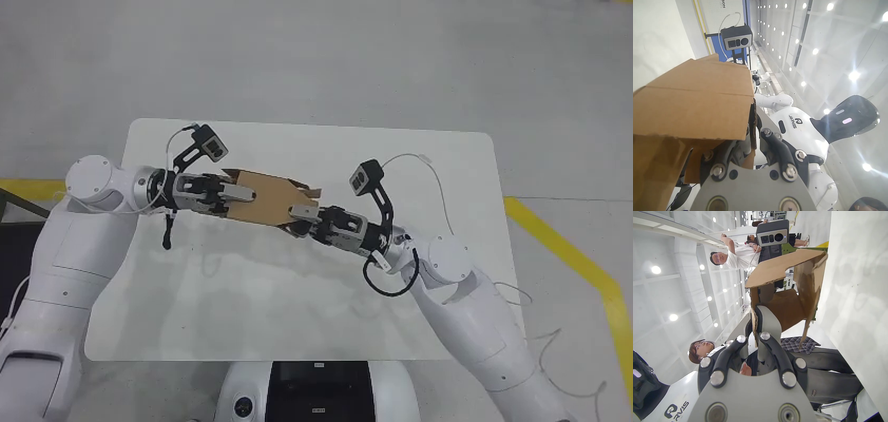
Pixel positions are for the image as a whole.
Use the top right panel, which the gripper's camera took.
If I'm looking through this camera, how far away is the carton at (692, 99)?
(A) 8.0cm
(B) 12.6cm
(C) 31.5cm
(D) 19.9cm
A

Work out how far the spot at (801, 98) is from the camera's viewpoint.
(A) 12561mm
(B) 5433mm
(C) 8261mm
B

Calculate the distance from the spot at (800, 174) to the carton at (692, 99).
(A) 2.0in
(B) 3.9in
B

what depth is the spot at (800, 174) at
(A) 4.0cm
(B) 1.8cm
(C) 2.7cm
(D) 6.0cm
D

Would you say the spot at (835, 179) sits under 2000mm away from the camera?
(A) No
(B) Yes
A

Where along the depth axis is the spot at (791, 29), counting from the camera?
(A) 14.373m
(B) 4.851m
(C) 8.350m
B

